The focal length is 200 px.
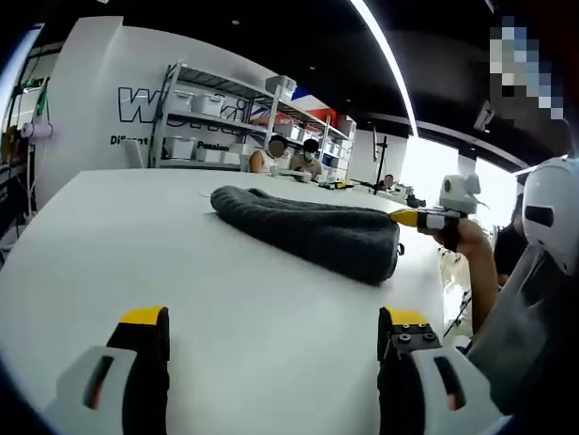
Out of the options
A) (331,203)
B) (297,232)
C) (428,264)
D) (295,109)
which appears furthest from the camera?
(295,109)

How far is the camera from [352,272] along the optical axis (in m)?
0.247

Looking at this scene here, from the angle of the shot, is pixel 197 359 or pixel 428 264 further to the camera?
pixel 428 264

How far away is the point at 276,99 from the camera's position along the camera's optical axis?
8.034 ft

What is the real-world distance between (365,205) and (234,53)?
305.6cm

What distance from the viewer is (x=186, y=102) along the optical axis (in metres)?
1.674

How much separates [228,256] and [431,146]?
262.70 inches

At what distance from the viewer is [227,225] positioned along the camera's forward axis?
1.105ft

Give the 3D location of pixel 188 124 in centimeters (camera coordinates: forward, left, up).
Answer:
(223.0, 136.4, 127.1)

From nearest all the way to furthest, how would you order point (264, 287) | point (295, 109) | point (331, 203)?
point (264, 287), point (331, 203), point (295, 109)

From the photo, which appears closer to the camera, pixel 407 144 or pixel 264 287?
pixel 264 287

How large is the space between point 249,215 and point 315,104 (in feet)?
15.510

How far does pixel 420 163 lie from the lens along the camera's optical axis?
4988 millimetres

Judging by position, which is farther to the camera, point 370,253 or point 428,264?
point 428,264

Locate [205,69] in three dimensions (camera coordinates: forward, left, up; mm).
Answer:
(1636, 936, 1679)

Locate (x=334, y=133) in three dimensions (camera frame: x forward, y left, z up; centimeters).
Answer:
(438.3, -109.0, 199.8)

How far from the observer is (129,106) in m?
1.493

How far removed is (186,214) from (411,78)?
4.035m

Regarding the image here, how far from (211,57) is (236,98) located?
0.819 m

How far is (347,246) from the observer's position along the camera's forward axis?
246 mm

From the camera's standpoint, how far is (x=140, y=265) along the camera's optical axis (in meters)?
0.166

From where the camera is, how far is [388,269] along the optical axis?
22.2cm

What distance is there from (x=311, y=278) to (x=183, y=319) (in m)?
0.152
